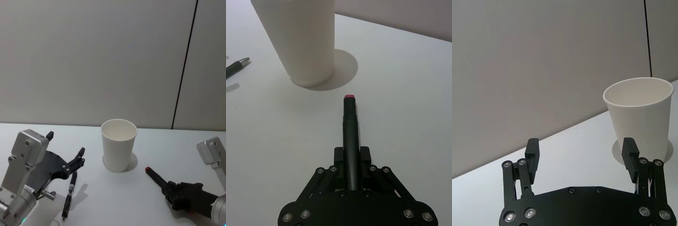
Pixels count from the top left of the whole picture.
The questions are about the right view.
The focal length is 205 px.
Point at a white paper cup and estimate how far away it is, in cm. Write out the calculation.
Location: (639, 114)
Opposite edges: (610, 115), (669, 120)
Apparent span = sqrt((669 - 610)**2 + (120 - 115)**2) = 59 px
Actual span ~ 7.3 cm
Distance from the camera = focal length * actual span / apparent span = 205 * 7.3 / 59 = 25.4 cm
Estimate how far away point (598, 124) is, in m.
0.43
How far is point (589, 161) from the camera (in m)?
0.34
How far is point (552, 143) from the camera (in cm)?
40.9
